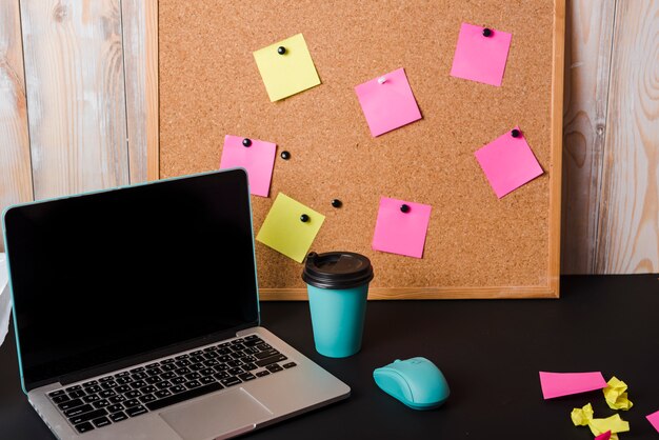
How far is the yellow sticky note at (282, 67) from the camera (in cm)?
113.0
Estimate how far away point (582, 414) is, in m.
0.854
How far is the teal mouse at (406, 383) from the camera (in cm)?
88.4
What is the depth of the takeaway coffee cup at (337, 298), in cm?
99.7
